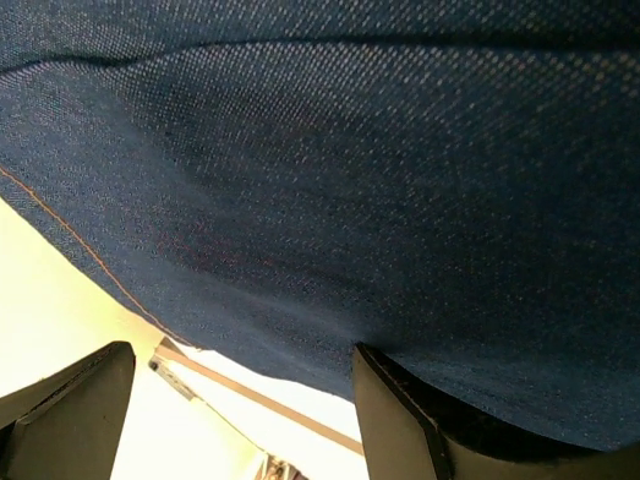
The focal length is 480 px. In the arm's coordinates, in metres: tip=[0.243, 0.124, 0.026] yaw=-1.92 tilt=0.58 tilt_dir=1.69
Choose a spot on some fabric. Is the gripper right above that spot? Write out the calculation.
Fabric: pixel (420, 180)
Where the gripper would land: (268, 309)
Error right in the image ≈ 0.027 m
Error up in the image ≈ 0.081 m
Image right, in the arm's axes = (cos(yaw), sin(yaw)) = (cos(-1.92), sin(-1.92)) = (-0.342, -0.940)
Image up, in the arm's axes = (-sin(yaw), cos(yaw)) = (0.940, -0.342)
Move = error right · image right + error up · image up = 0.027 · (-0.342, -0.940) + 0.081 · (0.940, -0.342) = (0.067, -0.053) m
Goal = tip + move = (0.243, 0.124) + (0.067, -0.053) = (0.310, 0.071) m
Length of the move = √(0.067² + (-0.053)²) = 0.085 m
Lined up (within 0.02 m)? 0.085 ≥ 0.02, so no
